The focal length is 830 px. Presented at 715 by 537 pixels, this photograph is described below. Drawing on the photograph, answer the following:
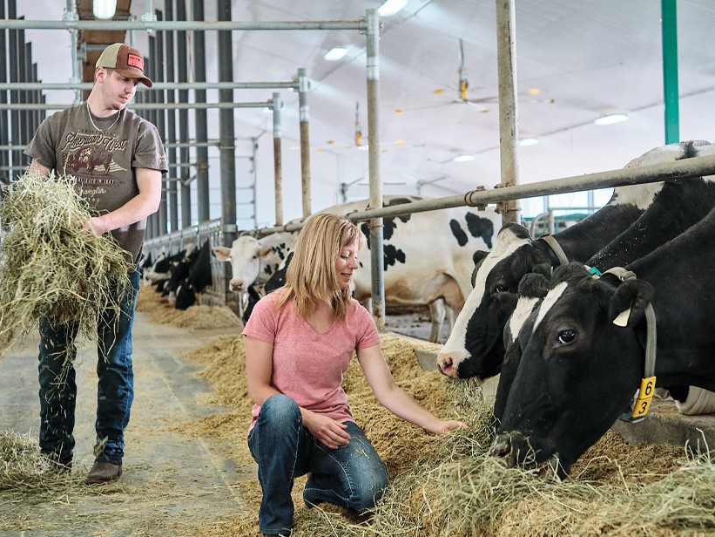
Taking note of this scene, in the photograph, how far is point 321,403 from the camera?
2.75m

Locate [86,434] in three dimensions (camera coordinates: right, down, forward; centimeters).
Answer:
(-140, 86, 426)

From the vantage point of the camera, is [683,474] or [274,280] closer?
[683,474]

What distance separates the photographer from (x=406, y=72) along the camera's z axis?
64.8 ft

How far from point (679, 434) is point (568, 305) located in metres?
0.80

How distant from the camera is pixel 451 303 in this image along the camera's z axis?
8.07m

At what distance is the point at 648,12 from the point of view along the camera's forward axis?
13152 millimetres

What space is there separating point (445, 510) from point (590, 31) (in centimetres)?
1366

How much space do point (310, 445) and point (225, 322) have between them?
8.13m

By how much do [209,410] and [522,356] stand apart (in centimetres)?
304

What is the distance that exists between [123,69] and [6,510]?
174 centimetres

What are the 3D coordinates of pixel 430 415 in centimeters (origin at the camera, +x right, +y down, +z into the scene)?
(23, 47, 268)

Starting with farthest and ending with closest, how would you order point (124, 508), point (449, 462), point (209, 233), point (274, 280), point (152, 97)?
point (152, 97)
point (209, 233)
point (274, 280)
point (124, 508)
point (449, 462)

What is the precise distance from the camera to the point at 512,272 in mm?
3251

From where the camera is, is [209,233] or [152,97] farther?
[152,97]

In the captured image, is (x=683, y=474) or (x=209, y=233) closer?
(x=683, y=474)

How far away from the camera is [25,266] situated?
308 centimetres

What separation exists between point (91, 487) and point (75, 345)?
0.57 meters

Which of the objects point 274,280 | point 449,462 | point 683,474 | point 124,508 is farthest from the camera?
point 274,280

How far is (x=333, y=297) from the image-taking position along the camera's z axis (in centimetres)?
273

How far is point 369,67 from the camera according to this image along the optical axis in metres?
6.35

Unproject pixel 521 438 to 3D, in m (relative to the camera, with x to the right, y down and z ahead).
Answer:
(0.42, 0.44, 2.17)

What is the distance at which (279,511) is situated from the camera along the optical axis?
2.50 meters
